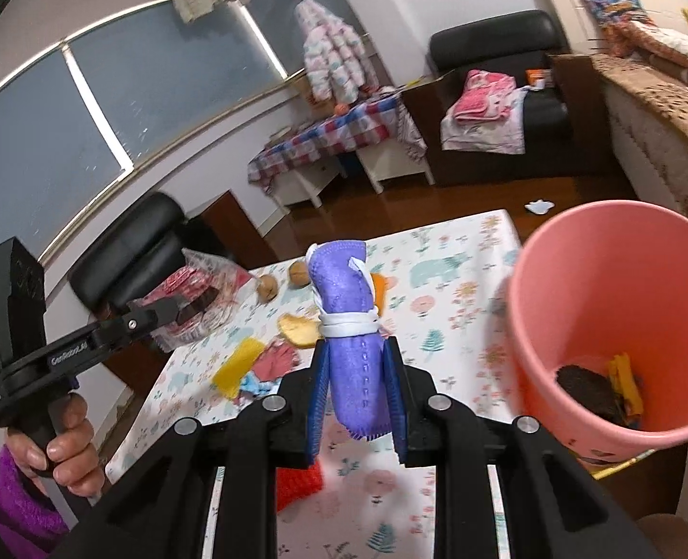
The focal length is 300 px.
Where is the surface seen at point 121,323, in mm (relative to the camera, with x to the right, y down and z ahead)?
(-143, 29, 149)

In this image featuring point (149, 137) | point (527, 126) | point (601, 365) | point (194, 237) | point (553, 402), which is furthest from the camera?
point (149, 137)

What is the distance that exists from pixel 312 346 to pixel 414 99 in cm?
124.6

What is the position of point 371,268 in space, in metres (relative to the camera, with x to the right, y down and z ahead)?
(0.032, -0.013, 0.353)

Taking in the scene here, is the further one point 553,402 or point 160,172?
point 160,172

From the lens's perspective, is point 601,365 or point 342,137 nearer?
point 601,365

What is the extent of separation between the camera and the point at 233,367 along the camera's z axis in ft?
1.070

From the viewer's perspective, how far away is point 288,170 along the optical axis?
1862 mm

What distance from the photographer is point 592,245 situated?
0.206 metres

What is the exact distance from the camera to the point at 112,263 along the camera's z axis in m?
1.163

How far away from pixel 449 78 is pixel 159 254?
5.703ft

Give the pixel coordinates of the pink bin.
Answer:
(588, 286)

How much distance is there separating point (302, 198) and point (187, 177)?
0.841 meters

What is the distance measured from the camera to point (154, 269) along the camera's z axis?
1.288m

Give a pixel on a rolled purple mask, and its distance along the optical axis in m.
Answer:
(349,321), 0.120 m

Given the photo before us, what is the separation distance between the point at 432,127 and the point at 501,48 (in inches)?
27.26

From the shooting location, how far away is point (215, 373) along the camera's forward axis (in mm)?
353

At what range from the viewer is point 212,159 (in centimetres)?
177.9

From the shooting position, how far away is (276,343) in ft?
0.963
